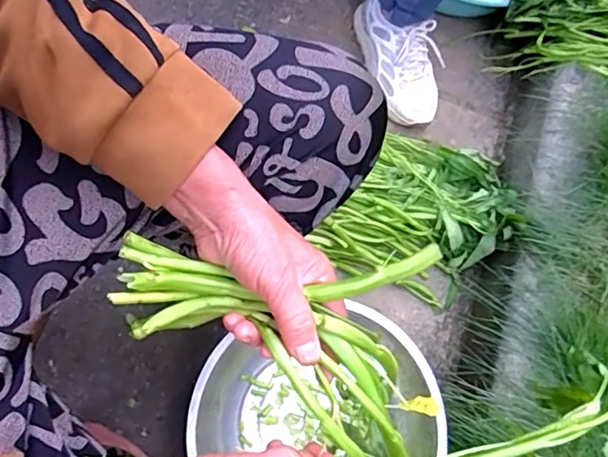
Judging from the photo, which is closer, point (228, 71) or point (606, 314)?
point (228, 71)

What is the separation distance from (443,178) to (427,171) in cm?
3.5

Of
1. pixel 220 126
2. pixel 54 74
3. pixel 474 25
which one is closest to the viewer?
pixel 54 74

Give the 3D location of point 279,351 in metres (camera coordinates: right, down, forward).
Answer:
(-0.015, 0.077, 0.336)

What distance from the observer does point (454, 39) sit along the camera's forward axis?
0.95 m

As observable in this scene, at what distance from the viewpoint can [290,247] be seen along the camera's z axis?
34.2 cm

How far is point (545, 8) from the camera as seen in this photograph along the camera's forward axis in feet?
2.71

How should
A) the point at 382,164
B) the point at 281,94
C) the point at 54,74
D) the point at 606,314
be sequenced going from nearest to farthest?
1. the point at 54,74
2. the point at 281,94
3. the point at 606,314
4. the point at 382,164

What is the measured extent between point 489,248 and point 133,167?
1.967ft

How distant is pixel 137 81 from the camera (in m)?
0.31

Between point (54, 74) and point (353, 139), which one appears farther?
point (353, 139)

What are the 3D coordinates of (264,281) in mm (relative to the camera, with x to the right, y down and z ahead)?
(-25, 33, 330)

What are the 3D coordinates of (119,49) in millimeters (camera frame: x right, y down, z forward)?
(-108, -105, 308)

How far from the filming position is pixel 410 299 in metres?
0.82

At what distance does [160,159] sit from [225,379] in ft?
1.62

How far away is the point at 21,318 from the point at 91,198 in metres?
0.09

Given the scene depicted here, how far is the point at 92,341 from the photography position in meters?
0.73

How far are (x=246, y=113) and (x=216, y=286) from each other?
0.12m

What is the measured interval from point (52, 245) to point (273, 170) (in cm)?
16.2

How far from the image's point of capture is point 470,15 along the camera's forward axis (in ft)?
3.06

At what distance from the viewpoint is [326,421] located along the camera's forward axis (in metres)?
0.33

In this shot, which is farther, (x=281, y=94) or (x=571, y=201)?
(x=571, y=201)

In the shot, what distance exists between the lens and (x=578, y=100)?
801 millimetres
